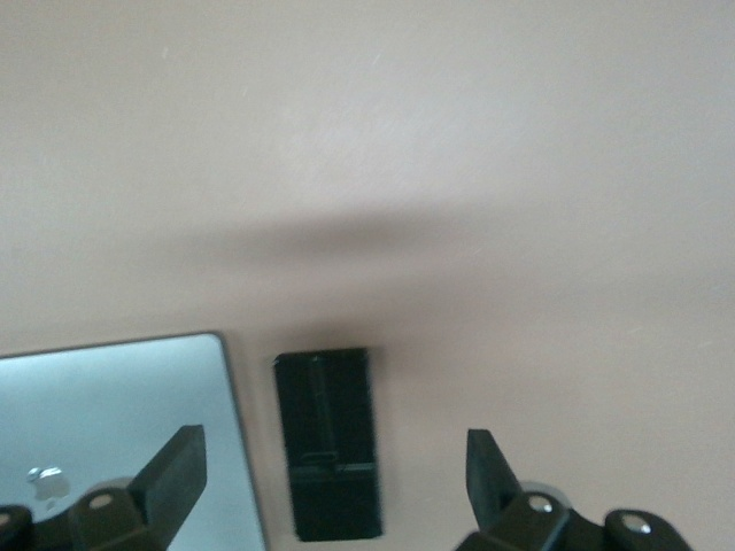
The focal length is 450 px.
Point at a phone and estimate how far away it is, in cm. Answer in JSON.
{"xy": [329, 441], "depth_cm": 33.8}
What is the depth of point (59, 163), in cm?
30.4
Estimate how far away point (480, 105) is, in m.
0.298
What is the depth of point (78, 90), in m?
0.295
